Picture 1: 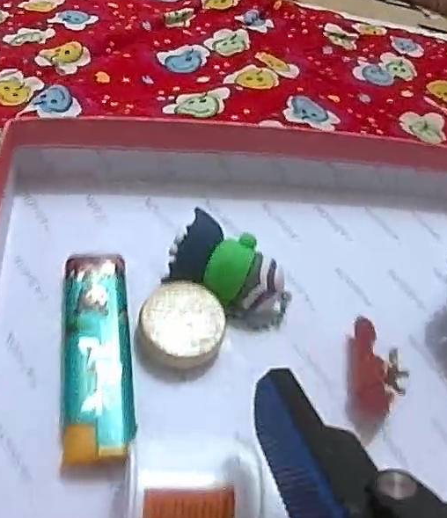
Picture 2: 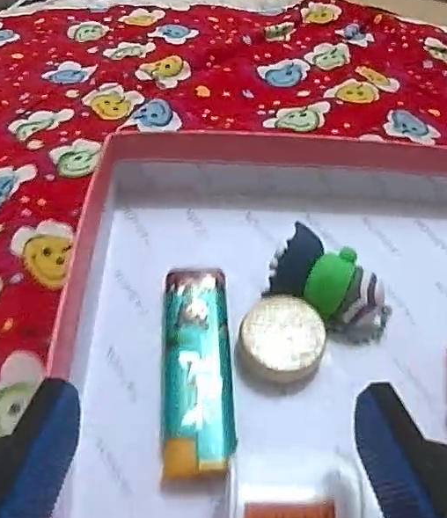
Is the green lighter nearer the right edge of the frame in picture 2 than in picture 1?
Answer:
Yes
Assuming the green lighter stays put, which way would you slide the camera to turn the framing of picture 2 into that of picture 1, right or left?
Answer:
Right
